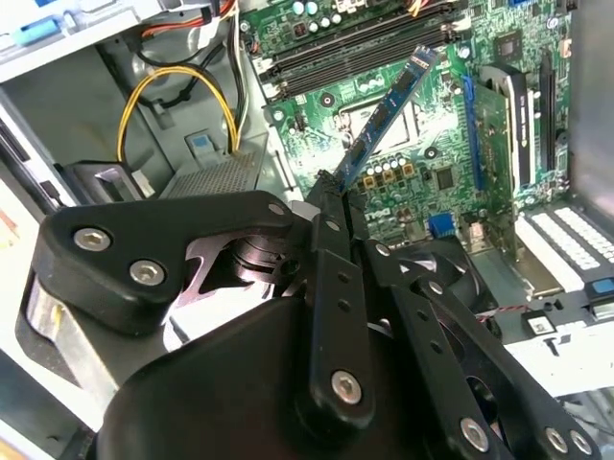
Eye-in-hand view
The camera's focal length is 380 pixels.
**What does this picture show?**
A black robotic gripper holds a narrow blue circuit board over the green motherboard of an open desktop computer.

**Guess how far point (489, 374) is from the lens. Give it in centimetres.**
9.5

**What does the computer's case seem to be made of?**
Mostly metal

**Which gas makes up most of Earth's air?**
Nitrogen

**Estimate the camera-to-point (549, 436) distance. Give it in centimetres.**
7.6

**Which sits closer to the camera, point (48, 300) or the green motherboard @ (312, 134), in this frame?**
point (48, 300)

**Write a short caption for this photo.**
A gripper at work inside an open computer.

